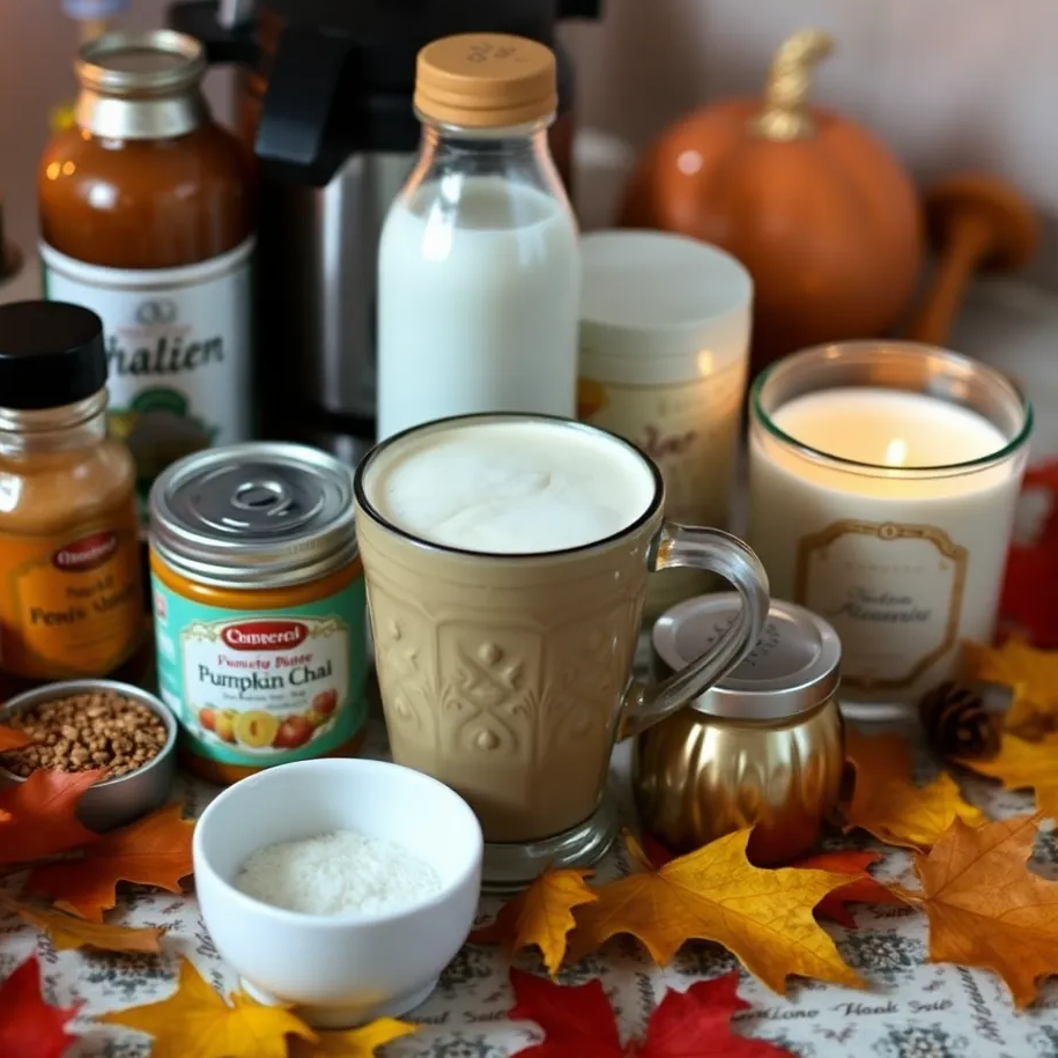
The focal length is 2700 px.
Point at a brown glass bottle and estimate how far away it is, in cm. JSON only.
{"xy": [156, 244], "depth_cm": 97.2}
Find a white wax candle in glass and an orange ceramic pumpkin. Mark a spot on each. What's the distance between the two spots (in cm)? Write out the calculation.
White wax candle in glass: pixel (886, 505), depth ≈ 94.3 cm
Orange ceramic pumpkin: pixel (790, 208), depth ≈ 109.8 cm
Difference across the image ≈ 11.9 cm
Depth difference = 109.8 − 94.3 = 15.5 cm
Distance = √(difference across the image² + depth difference²) = √(11.9² + 15.5²) = 19.5 cm
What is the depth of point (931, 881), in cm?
87.7
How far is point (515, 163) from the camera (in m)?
0.93
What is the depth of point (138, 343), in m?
0.98
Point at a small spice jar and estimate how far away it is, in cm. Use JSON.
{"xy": [666, 370], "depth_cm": 98.4}
